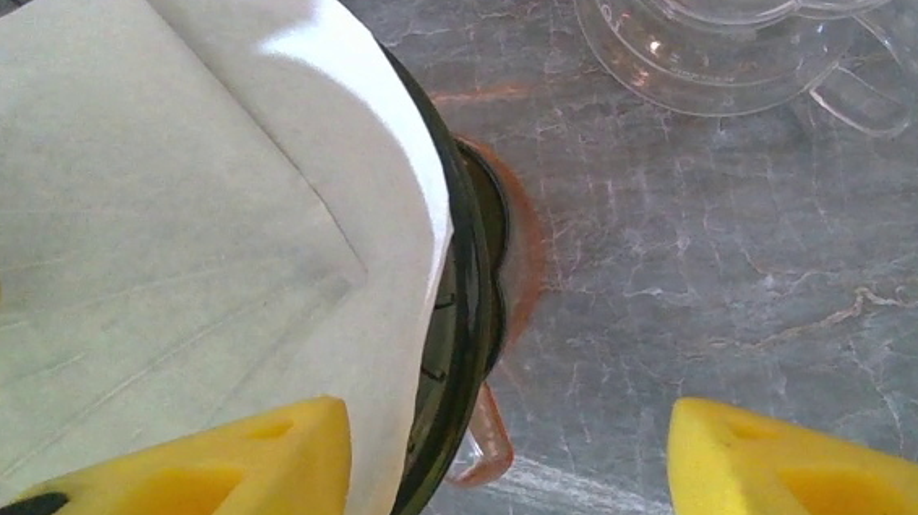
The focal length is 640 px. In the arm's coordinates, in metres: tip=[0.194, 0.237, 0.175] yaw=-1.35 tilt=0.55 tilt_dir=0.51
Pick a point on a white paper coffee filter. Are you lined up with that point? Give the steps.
White paper coffee filter: pixel (193, 211)
Spot straight below the gripper: (580, 308)
Gap right in the image: about -0.072 m
Gap up in the image: about 0.034 m
Image right, in the arm's axes = (cos(yaw), sin(yaw)) = (cos(-1.35), sin(-1.35)) = (0.219, -0.976)
Image up, in the arm's axes = (-sin(yaw), cos(yaw)) = (0.976, 0.219)
Move = gap right * image right + gap up * image up = -0.072 * (0.219, -0.976) + 0.034 * (0.976, 0.219) = (0.017, 0.078) m
Goal = tip + move = (0.194, 0.237) + (0.017, 0.078) = (0.211, 0.315) m
Length of the move = sqrt(0.017^2 + 0.078^2) = 0.080 m
Lined up (within 0.02 m)? 0.080 >= 0.02, so no
